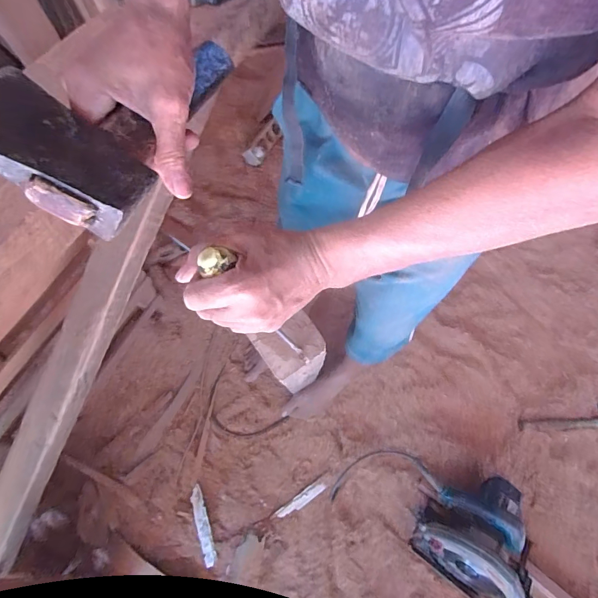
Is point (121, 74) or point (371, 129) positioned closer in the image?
point (121, 74)

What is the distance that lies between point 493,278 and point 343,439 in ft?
2.16

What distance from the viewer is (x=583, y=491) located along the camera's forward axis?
88.1 centimetres

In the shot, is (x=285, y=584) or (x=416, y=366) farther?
(x=416, y=366)

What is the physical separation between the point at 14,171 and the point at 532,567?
1.06 m

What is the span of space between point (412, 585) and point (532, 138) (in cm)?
86.6

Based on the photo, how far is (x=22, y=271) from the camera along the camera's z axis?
0.36 meters

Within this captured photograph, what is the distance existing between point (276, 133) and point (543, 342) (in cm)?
102.2

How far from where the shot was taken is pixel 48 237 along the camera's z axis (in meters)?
0.37

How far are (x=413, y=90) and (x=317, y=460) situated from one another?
83.4 centimetres

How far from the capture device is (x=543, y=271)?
1156mm

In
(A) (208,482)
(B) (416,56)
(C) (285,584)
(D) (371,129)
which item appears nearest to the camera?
(B) (416,56)

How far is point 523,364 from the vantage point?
1039 mm

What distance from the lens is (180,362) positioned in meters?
0.99

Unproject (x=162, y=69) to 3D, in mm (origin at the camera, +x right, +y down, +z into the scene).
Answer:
(-94, -158, 265)

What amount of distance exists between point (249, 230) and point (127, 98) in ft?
2.95

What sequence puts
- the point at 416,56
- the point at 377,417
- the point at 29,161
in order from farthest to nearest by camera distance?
the point at 377,417 → the point at 416,56 → the point at 29,161

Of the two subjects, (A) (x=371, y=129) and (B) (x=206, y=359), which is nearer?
(A) (x=371, y=129)

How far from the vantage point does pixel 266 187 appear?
1220mm

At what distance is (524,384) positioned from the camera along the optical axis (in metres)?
1.00

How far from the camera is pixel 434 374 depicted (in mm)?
1014

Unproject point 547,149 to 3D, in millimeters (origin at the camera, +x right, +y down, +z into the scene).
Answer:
(154, -93, 239)

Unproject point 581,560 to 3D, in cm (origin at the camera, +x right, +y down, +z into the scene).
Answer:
(59.3, 54.8, 81.0)
